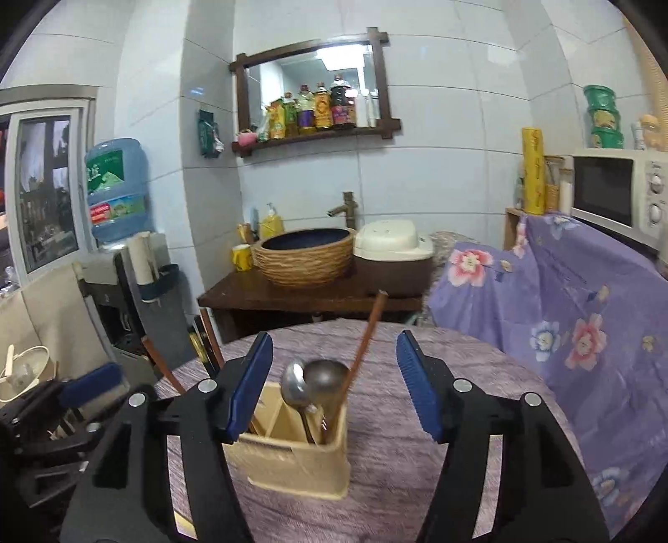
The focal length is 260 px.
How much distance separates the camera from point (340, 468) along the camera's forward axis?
0.641ft

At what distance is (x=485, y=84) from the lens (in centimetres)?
80.4

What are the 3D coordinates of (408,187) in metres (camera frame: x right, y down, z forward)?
(0.322, -0.357, 1.058)

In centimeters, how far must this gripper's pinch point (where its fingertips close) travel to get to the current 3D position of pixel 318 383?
10.8

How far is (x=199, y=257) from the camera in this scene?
901mm

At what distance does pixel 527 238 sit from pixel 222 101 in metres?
1.458

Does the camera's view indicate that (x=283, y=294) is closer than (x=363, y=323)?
No

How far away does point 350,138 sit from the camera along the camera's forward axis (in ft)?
3.361

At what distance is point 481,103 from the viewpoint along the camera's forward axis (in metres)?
0.850

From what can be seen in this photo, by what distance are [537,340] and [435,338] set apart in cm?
47.1

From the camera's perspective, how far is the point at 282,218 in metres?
1.197

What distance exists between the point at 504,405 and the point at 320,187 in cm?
114.0

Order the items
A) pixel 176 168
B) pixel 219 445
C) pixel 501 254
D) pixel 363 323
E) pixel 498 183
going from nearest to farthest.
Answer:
pixel 219 445, pixel 363 323, pixel 501 254, pixel 176 168, pixel 498 183

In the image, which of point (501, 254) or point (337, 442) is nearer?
point (337, 442)

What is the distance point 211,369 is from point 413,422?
11.58 inches

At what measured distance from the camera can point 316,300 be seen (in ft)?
2.523

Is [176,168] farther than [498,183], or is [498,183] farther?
[498,183]

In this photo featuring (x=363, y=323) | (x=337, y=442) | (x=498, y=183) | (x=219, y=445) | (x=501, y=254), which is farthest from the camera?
(x=498, y=183)

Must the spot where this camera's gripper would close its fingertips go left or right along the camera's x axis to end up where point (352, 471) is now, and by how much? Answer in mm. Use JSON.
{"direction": "right", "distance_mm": 23}

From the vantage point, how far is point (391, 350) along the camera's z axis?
50.1 centimetres

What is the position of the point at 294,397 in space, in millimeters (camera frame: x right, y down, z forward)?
(-39, 123, 223)

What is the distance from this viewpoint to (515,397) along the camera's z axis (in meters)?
0.308

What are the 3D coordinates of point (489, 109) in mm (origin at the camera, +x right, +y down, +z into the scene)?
(713, -733, 850)

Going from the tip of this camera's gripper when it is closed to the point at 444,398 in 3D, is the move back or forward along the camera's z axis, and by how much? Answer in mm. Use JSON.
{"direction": "back", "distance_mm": 56}

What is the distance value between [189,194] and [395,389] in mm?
920

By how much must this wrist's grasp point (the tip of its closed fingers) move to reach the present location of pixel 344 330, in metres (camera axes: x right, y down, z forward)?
(0.022, 0.107, 0.467)

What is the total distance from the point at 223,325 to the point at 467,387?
1.080m
